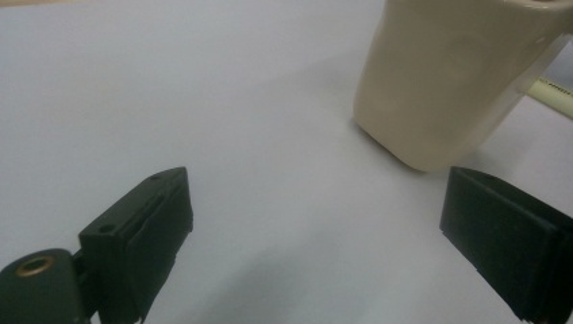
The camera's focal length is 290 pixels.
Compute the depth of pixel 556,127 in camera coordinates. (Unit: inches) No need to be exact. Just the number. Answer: 10
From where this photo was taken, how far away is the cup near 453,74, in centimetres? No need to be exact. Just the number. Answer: 14
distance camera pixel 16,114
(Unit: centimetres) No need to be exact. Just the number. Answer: 19
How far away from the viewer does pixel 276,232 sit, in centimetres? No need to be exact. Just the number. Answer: 16
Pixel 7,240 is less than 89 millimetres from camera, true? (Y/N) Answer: N
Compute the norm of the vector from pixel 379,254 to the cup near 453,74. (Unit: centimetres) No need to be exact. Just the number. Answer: 10
